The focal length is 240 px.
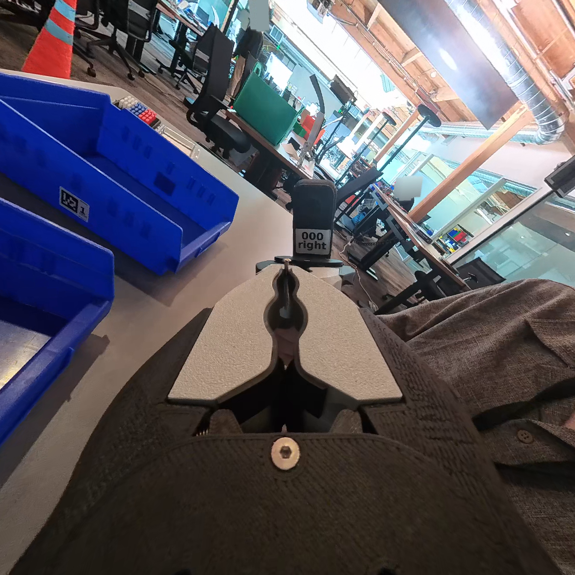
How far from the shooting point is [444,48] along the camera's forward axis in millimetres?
3187

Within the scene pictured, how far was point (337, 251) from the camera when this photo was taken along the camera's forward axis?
3.328 metres

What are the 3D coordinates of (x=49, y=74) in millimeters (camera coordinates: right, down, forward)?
(-1415, -1267, 1434)

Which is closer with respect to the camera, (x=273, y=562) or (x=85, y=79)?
(x=273, y=562)

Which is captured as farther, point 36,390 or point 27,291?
point 27,291

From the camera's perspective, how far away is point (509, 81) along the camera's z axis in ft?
9.377

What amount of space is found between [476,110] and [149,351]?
513.0 centimetres

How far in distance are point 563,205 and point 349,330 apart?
5.491 m

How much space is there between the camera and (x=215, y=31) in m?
1.718

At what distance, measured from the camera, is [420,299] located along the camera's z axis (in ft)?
11.062

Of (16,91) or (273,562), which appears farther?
(16,91)

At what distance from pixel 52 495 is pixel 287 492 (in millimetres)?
244

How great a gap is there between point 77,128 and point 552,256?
4993mm

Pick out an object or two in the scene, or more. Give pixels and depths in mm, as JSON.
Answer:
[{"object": "thin metal nail", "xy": [286, 264], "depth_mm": 127}, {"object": "green box", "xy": [264, 109], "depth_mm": 1707}, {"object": "orange traffic cone", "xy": [53, 40], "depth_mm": 1367}]

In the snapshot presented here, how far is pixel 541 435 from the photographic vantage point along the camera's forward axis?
24.7 centimetres

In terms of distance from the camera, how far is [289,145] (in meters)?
2.099

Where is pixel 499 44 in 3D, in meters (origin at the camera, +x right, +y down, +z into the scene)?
(2.302, -2.641, 2.625)

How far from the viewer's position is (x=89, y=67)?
225.9 centimetres
